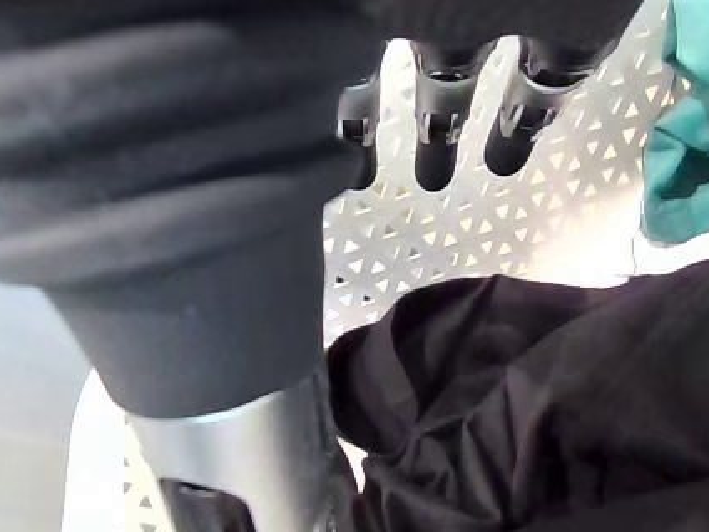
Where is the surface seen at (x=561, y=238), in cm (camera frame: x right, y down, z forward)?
(12.0, -1.6, 29.8)

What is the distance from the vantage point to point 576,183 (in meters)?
0.289

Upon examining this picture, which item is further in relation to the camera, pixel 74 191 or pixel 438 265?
pixel 438 265

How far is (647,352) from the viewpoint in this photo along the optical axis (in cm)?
13.7

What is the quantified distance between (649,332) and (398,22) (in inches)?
4.99

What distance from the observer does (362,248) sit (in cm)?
27.0

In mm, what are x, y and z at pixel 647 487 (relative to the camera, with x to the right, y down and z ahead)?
(72, 55, 120)

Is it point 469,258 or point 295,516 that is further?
point 469,258

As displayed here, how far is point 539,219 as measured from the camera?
292 mm

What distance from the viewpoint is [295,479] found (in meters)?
0.065

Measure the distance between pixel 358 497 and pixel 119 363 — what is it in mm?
133

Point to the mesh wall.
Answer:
(499, 236)

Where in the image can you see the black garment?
(586, 462)

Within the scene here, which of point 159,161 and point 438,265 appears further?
point 438,265

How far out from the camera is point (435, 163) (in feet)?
0.541

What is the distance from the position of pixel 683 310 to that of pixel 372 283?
0.494 feet

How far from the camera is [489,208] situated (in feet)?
0.920

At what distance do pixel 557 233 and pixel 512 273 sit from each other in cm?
3.4

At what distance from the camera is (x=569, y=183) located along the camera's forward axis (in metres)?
0.287
